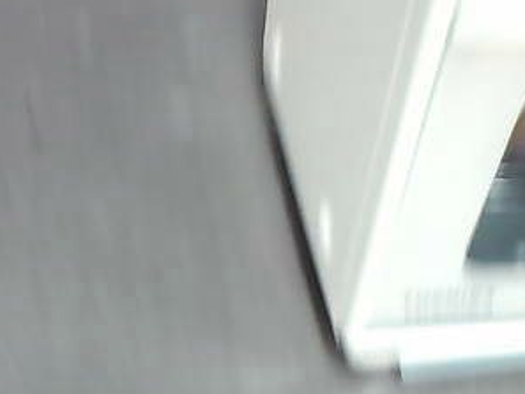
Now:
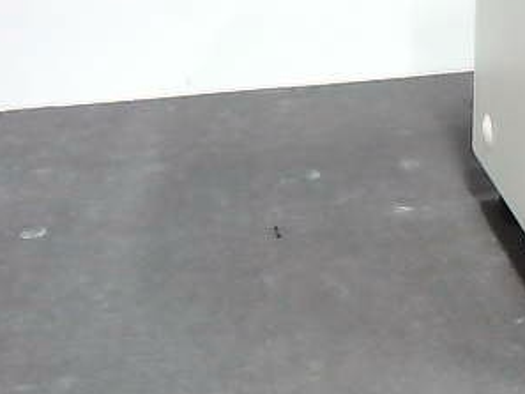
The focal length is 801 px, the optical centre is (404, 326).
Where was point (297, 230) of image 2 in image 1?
[53, 121]
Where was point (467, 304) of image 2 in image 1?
[231, 253]
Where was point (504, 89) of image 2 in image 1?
[294, 32]
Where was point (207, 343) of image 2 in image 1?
out of view
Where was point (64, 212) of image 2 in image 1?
out of view
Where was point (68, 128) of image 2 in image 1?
out of view
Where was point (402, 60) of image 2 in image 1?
out of view
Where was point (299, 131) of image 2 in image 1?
out of view
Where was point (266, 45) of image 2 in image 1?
out of view
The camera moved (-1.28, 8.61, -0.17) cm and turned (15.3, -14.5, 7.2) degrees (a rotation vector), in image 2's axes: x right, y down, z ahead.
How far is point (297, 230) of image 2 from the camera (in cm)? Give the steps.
Same point in image 1: (53, 121)
Lens distortion: small
Corrected for the turn = (53, 121) rotated by (-15.3, 14.5, -7.2) degrees = (273, 375)
Parallax in y = 375 - 230 = 145 px
Pixels from centre = 375 - 326 = 49 px
Depth = (focal length * move down - pixels from centre * move ahead) / parallax = (801 * 8.61 - 49 * (-0.17)) / 145 = (6896.61 - (-8.33)) / 145 = 6904.94 / 145 = 47.6 cm
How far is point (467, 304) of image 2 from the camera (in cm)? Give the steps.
Same point in image 1: (231, 253)
Lens distortion: small
Corrected for the turn = (231, 253) rotated by (-15.3, 14.5, -7.2) degrees = (442, 478)
Parallax in y = 478 - 304 = 174 px
Pixels from centre = 478 - 326 = 152 px
Depth = (focal length * move down - pixels from centre * move ahead) / parallax = (801 * 8.61 - 152 * (-0.17)) / 174 = (6896.61 - (-25.84)) / 174 = 6922.45 / 174 = 39.8 cm
